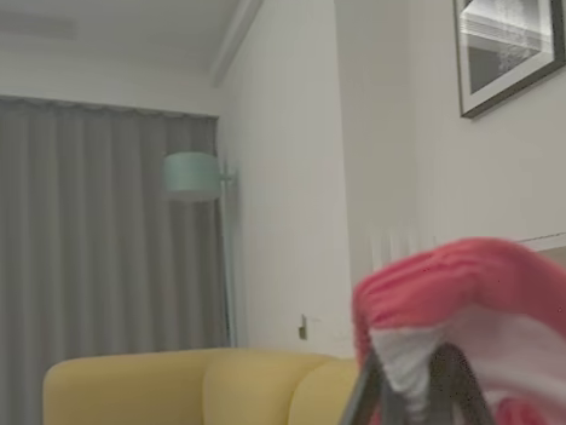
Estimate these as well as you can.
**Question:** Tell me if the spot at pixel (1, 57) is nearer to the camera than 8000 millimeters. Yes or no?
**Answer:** Yes

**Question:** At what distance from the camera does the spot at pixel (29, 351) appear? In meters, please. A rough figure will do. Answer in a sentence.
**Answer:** The depth of the spot at pixel (29, 351) is 3.43 meters.

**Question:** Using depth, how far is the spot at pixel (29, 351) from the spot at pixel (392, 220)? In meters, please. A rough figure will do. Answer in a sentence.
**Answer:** From the spot at pixel (29, 351) to the spot at pixel (392, 220) it is 2.37 meters.

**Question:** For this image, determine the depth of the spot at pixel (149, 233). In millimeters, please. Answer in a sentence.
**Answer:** From the viewpoint of this photo, the spot at pixel (149, 233) is 3756 millimeters away.

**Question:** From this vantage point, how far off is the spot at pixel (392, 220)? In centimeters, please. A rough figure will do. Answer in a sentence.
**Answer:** The z-distance from the camera to the spot at pixel (392, 220) is 197 centimeters.

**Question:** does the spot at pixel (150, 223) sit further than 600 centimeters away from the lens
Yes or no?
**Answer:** No

